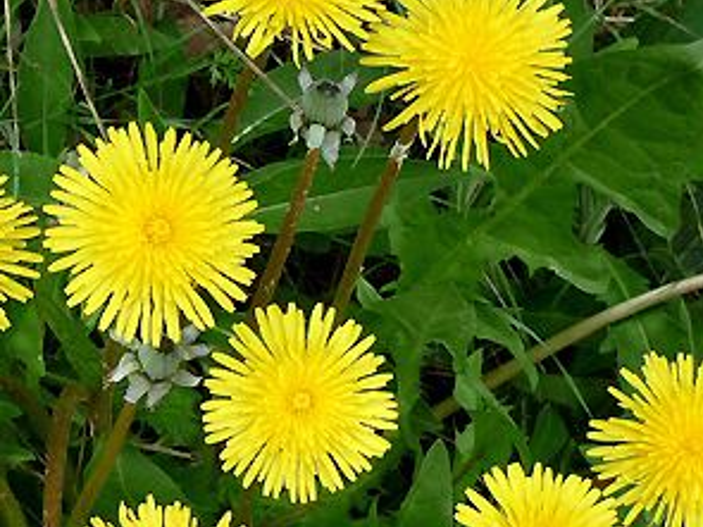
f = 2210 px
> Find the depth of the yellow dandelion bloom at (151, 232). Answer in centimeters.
~41.5 cm
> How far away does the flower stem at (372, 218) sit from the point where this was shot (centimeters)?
~45.5 cm
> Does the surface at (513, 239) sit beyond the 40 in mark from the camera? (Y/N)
N
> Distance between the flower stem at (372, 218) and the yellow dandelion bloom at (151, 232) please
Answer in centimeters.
~5.7 cm
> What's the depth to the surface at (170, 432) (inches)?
~20.1 in
